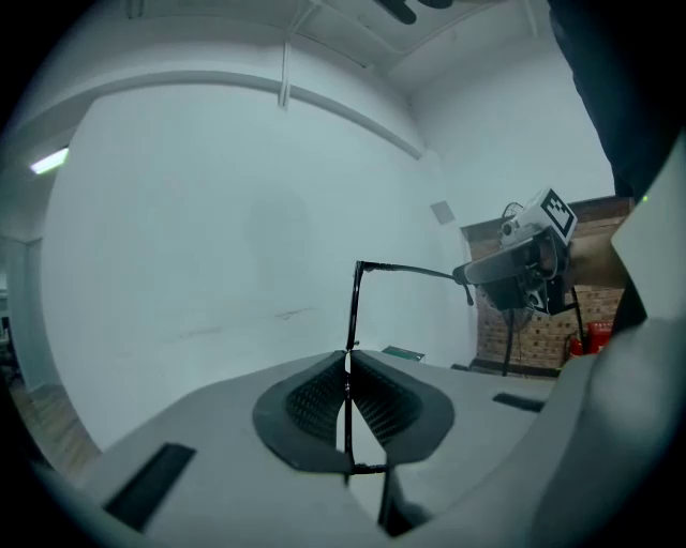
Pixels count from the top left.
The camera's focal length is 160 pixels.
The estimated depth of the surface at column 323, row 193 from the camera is 651 millimetres.
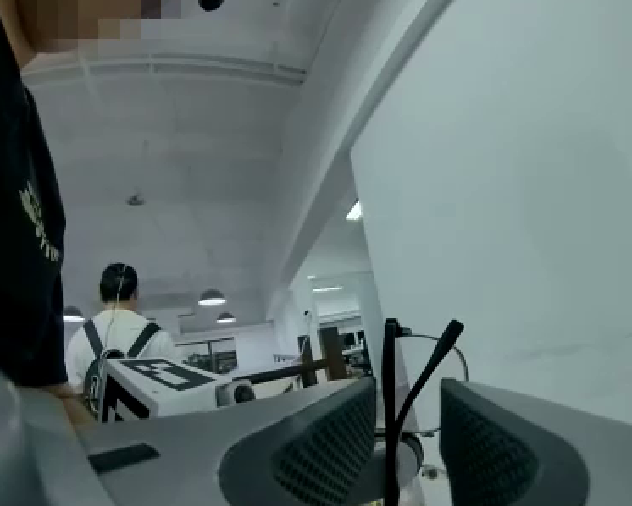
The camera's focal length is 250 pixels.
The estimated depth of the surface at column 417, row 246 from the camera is 810 millimetres.
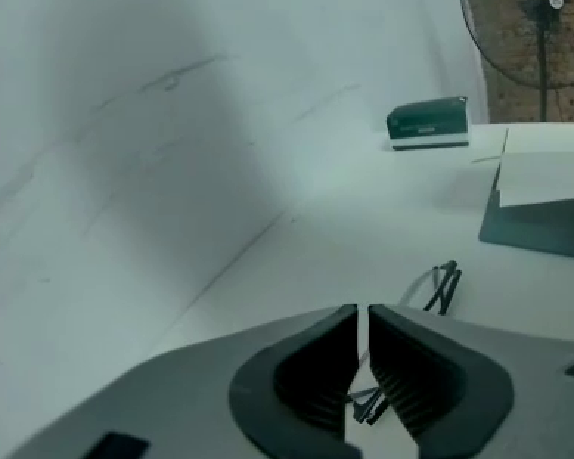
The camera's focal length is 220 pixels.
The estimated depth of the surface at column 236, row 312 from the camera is 297 millimetres.
